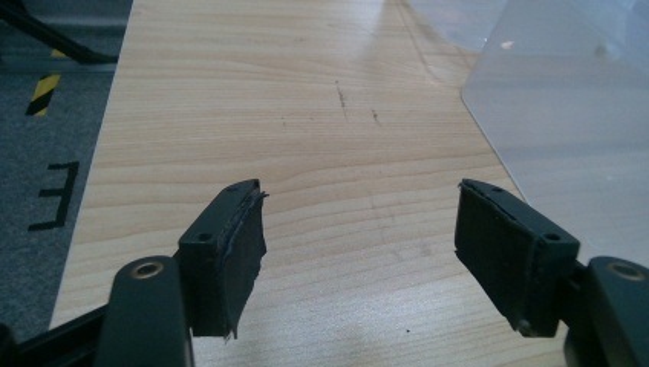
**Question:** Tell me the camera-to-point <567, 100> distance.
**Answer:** About 17.2 centimeters

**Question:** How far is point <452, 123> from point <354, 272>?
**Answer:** About 13.9 centimeters

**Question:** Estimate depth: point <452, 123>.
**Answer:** About 23.7 centimeters

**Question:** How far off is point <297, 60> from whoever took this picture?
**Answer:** About 25.6 centimeters

